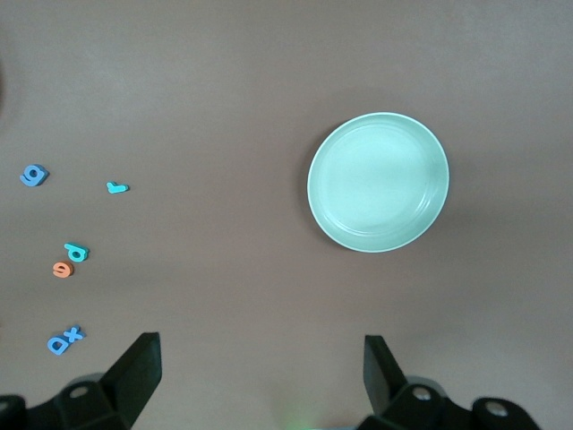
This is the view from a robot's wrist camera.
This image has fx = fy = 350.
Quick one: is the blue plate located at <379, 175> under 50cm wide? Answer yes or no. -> Yes
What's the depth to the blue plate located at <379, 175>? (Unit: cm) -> 50.0
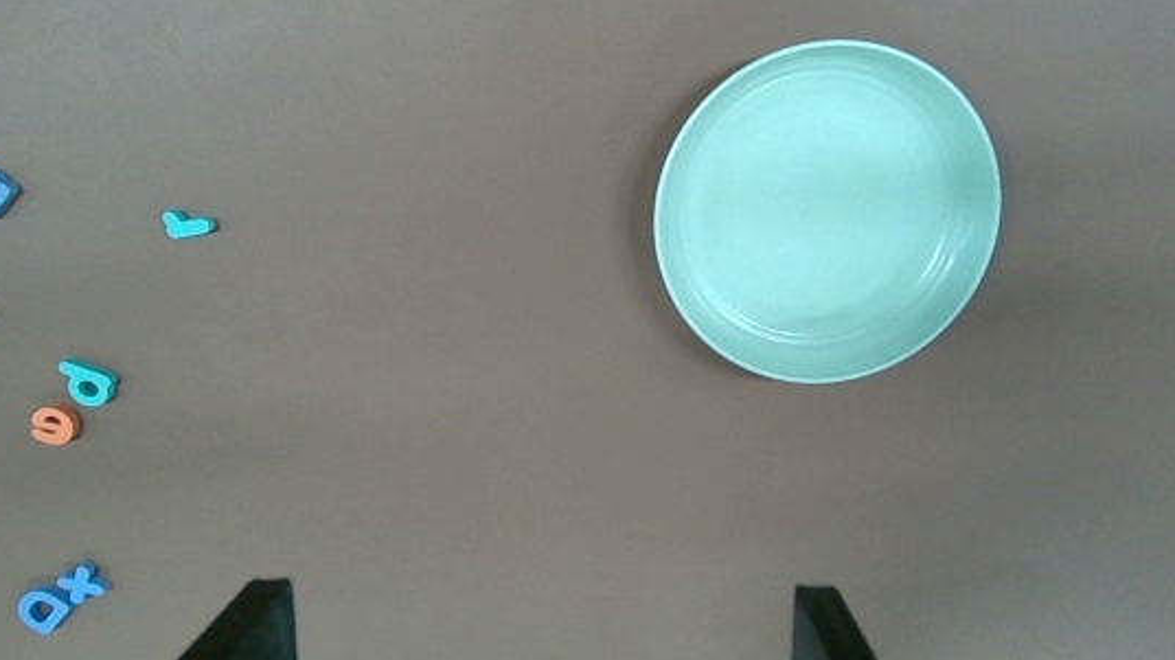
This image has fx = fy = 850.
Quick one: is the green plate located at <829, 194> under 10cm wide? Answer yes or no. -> No
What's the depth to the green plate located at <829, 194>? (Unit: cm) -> 50.0
